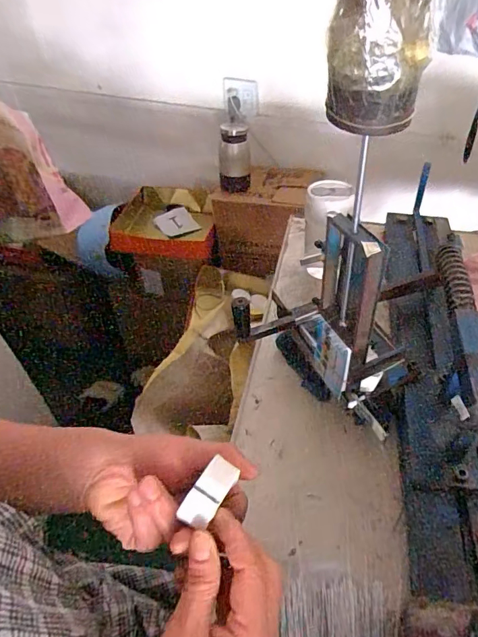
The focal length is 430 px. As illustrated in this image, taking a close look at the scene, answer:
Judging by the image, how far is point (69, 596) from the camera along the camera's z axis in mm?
314

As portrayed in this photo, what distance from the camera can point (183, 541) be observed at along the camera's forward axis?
11.60 inches

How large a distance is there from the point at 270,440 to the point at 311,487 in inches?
2.85

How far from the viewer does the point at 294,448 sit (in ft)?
1.666

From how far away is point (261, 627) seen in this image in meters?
0.262

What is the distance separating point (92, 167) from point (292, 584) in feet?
4.633

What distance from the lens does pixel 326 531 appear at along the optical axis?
0.441 metres

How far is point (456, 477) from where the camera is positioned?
0.410 m

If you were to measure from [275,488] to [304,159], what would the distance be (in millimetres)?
1031

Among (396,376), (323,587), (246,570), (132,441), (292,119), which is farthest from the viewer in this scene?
(292,119)

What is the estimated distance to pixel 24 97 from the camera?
4.631ft

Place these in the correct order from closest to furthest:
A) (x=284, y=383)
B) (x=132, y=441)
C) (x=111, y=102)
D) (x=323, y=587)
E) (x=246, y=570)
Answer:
1. (x=246, y=570)
2. (x=132, y=441)
3. (x=323, y=587)
4. (x=284, y=383)
5. (x=111, y=102)

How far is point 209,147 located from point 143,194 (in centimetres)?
25.4

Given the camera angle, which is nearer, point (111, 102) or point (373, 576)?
point (373, 576)

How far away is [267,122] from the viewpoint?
116.0 centimetres

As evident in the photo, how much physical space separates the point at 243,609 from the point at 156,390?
0.449m

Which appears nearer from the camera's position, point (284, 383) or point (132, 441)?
point (132, 441)

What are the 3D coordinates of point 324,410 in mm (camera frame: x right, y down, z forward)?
(115, 114, 541)

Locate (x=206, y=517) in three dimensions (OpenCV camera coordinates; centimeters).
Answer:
(-1.6, 12.7, 29.6)

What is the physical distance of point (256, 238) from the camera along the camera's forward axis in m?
1.184

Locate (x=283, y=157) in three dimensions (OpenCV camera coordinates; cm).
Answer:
(14.8, -49.4, 125.9)

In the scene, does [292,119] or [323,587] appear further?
[292,119]

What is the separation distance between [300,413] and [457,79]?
84.1 cm
